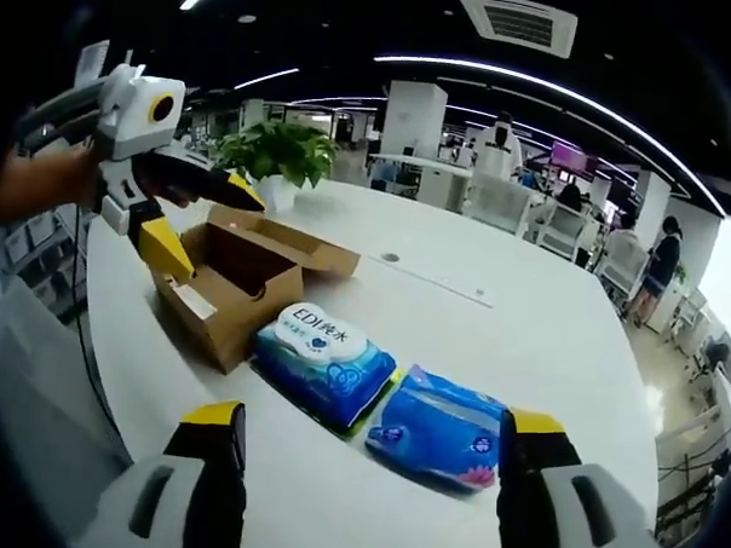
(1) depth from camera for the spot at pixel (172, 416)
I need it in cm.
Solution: 19.6 centimeters.
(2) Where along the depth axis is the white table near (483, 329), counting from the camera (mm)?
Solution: 395 millimeters.
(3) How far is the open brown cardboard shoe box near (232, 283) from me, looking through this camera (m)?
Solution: 0.426 meters.
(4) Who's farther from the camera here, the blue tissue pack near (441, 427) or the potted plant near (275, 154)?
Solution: The potted plant.
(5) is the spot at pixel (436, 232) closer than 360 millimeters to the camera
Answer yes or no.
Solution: No.
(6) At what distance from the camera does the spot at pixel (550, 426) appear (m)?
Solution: 0.066 meters.
